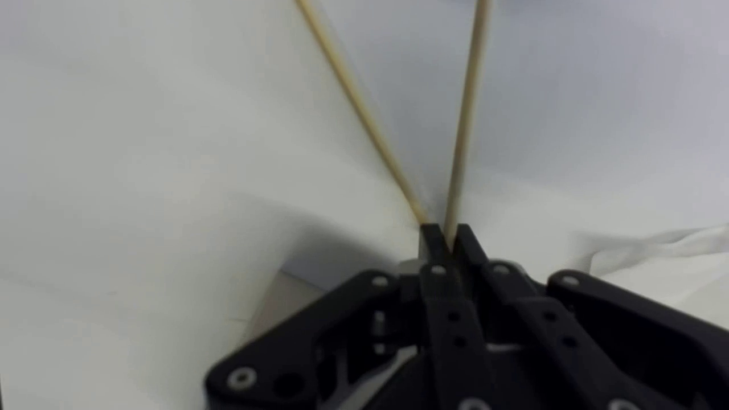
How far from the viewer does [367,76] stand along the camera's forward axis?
0.168 m

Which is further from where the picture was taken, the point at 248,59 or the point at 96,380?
the point at 96,380

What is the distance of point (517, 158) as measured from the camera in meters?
0.180

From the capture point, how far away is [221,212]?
19.8cm

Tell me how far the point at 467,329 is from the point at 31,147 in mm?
205

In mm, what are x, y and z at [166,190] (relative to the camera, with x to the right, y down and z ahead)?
(-93, -7, 194)

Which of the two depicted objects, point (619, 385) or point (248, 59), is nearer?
point (619, 385)

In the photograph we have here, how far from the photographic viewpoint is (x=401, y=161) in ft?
0.600

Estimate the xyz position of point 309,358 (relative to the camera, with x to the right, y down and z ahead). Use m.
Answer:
(-0.013, 0.033, 0.091)

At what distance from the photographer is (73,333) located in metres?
0.236

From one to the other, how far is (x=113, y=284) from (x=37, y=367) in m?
0.088

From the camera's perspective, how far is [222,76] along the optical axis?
6.72 inches

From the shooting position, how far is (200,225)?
20.2 cm

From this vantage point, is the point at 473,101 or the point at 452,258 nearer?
the point at 452,258

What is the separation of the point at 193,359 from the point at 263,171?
0.422ft

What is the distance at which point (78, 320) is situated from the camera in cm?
23.2

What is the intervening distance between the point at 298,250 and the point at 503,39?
0.426 feet

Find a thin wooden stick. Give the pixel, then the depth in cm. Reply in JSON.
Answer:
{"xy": [466, 108], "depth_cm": 17.2}
